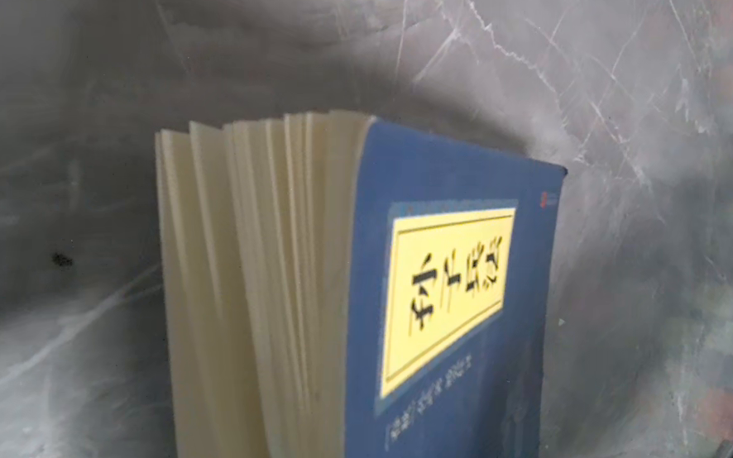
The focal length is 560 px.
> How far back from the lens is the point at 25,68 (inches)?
4.6 inches.
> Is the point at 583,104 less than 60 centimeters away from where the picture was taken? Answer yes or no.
Yes.
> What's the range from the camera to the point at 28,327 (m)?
0.122 meters.
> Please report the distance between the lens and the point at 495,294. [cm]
16.3 centimeters.
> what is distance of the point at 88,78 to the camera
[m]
0.125 meters.
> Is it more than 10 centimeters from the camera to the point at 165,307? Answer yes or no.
Yes.
